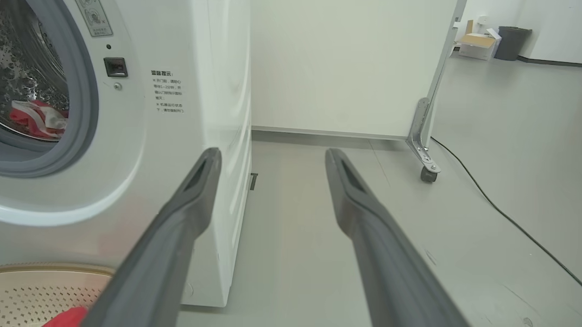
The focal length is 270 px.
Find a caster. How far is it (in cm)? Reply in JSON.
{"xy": [428, 175], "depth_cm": 81.0}
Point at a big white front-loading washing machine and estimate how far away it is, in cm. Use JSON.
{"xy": [82, 29], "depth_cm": 25.0}
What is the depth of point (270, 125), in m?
0.950
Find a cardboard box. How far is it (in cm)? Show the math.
Pixel: (478, 45)
Edge pixels: (463, 36), (495, 50)
Apparent size = √((495 − 463)² + (50 − 36)²) = 35 px
Physical size ≈ 30.9 cm
Depth = focal length × physical size ÷ apparent size = 270 × 30.9 ÷ 35 = 238.4 cm
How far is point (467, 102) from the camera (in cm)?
139.8
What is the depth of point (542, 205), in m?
0.737
